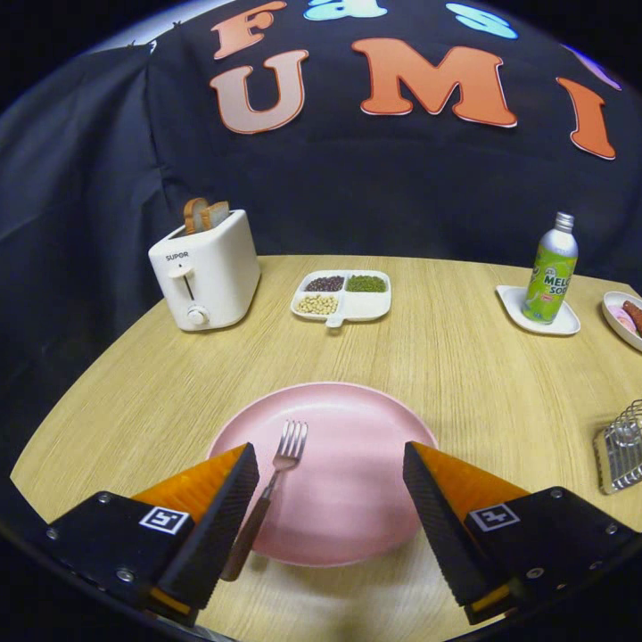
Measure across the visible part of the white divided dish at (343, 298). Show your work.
True size ≈ 16.1 cm
Opposite edges: (292, 299), (390, 299)
Size in pixels = 390 - 292 = 98 px
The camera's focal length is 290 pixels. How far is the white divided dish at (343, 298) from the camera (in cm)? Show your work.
Depth = focal length * true size / size in pixels = 290 * 16.1 / 98 = 47.6 cm
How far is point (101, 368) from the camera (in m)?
0.386
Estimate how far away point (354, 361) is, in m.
0.368
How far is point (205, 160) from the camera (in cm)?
65.1
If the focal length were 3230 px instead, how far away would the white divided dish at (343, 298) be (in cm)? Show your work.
Depth = focal length * true size / size in pixels = 3230 * 16.1 / 98 = 530.6 cm
